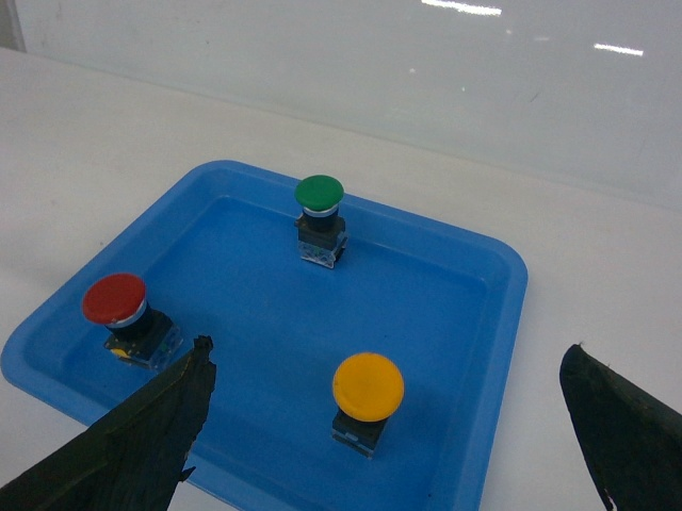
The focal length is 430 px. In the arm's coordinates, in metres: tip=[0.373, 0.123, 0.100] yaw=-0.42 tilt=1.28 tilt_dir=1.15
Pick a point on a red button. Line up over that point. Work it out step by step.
Red button: pixel (113, 299)
Going straight down, the gripper lands: below the image
Error right in the image ≈ -0.159 m
Error up in the image ≈ 0.113 m
Image right, in the arm's axes = (cos(yaw), sin(yaw)) = (cos(-0.42), sin(-0.42)) = (0.913, -0.408)
Image up, in the arm's axes = (-sin(yaw), cos(yaw)) = (0.408, 0.913)
Move = error right × image right + error up × image up = -0.159 × (0.913, -0.408) + 0.113 × (0.408, 0.913) = (-0.099, 0.168) m
New position = tip + move = (0.373, 0.123) + (-0.099, 0.168) = (0.274, 0.291) m
Distance to move = √((-0.099)² + 0.168²) = 0.195 m
Lined up to begin with (within 0.02 m)? 0.195 ≥ 0.02, so no
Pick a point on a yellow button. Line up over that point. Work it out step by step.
Yellow button: pixel (368, 386)
Going straight down, the gripper lands: below the image
Error right in the image ≈ 0.000 m
Error up in the image ≈ 0.058 m
Image right, in the arm's axes = (cos(yaw), sin(yaw)) = (cos(-0.42), sin(-0.42)) = (0.913, -0.408)
Image up, in the arm's axes = (-sin(yaw), cos(yaw)) = (0.408, 0.913)
Move = error right × image right + error up × image up = 0.000 × (0.913, -0.408) + 0.058 × (0.408, 0.913) = (0.024, 0.053) m
New position = tip + move = (0.373, 0.123) + (0.024, 0.053) = (0.397, 0.176) m
Distance to move = √(0.024² + 0.053²) = 0.058 m
Lined up to begin with (within 0.02 m)? 0.058 ≥ 0.02, so no
